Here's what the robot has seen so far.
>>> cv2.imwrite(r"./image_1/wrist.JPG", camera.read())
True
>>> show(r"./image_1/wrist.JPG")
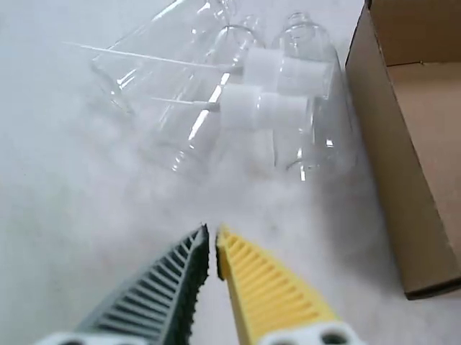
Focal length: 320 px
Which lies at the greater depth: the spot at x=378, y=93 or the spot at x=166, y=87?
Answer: spot at x=166, y=87
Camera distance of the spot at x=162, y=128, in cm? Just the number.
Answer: 21.9
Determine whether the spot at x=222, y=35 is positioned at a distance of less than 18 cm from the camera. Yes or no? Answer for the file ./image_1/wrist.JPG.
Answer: No.
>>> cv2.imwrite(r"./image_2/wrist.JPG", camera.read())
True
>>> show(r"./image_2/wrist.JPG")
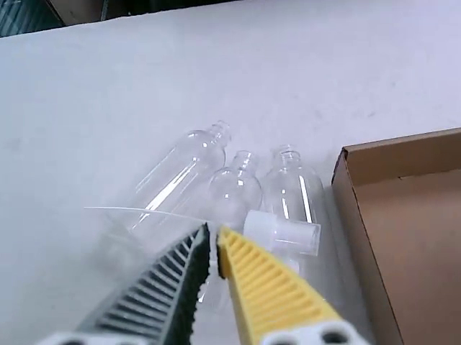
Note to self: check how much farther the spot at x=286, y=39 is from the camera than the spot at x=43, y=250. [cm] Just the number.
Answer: 6.3
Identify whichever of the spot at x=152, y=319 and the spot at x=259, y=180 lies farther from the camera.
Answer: spot at x=259, y=180
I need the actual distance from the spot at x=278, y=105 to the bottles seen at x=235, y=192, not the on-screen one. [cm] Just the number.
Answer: 9.1
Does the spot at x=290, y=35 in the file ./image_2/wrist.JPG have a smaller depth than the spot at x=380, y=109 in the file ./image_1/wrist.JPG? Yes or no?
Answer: No.
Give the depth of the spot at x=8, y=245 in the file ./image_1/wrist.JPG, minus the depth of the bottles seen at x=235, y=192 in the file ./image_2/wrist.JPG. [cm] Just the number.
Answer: -7.0
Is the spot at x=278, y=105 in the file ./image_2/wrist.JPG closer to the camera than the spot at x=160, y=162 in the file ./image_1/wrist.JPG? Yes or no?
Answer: No.
